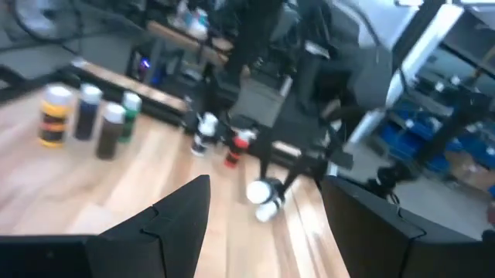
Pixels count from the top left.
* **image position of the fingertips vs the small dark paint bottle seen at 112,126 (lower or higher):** lower
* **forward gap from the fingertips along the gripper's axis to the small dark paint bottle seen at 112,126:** 306 mm
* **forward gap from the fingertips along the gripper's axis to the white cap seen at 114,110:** 311 mm
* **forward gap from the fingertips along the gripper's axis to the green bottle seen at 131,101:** 374 mm
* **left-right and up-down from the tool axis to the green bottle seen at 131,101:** 234 mm left / 35 mm down
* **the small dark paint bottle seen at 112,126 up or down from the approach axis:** down
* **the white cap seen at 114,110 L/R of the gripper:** left
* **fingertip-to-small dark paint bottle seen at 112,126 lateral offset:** 242 mm left
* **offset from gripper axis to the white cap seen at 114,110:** 237 mm left / 38 mm down
